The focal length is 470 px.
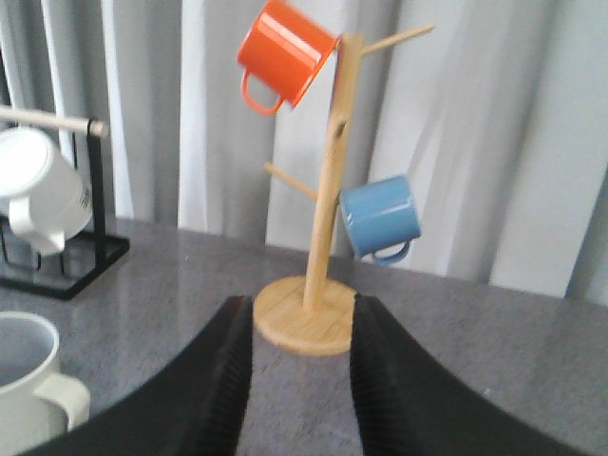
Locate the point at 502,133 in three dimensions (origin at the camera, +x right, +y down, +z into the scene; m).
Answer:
(0.246, -0.102, 0.576)

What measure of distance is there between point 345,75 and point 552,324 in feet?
1.280

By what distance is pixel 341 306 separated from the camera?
0.536 metres

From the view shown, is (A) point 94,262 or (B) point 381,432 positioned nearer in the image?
(B) point 381,432

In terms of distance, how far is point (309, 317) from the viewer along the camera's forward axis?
51.1 cm

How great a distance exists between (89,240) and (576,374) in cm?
59.4

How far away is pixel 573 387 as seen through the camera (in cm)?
46.4

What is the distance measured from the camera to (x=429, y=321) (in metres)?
0.546

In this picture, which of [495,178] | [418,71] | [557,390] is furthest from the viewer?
[495,178]

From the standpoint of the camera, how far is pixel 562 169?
556mm

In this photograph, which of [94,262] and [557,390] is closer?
[557,390]

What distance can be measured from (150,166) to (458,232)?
0.453 meters

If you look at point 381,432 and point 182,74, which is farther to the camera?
point 182,74

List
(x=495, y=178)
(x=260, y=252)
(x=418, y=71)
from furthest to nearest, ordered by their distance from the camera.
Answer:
(x=260, y=252)
(x=495, y=178)
(x=418, y=71)

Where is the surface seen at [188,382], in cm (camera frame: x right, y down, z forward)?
(-1.8, 2.6, 7.4)

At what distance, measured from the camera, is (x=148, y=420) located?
0.063m

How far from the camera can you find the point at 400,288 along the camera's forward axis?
0.608 meters

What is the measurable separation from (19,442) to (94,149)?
317 millimetres

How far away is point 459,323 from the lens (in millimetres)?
547

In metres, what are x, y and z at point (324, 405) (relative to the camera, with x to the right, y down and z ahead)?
(0.021, 0.167, 0.417)

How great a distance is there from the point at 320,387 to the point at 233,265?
0.768 feet

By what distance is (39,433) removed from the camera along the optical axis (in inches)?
12.11

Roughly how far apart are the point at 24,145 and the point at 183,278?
8.91 inches
